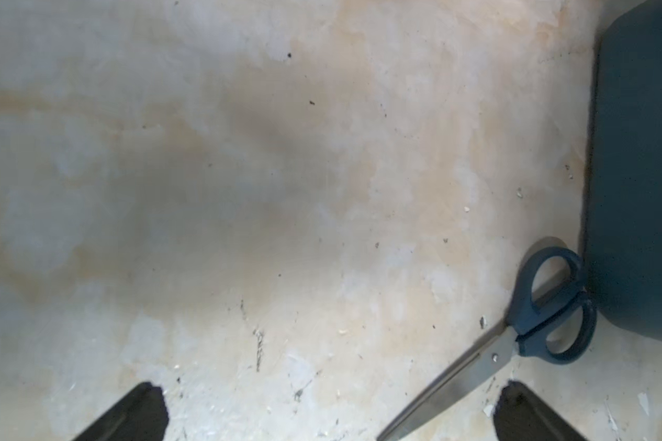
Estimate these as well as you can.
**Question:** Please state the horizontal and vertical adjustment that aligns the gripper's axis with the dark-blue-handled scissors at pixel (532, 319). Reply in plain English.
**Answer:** Move 11.4cm right and 6.3cm down.

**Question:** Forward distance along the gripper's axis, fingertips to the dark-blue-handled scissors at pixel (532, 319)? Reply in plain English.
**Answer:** 9.2cm in the pointing direction.

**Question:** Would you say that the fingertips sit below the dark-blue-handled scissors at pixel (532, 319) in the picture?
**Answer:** Yes.

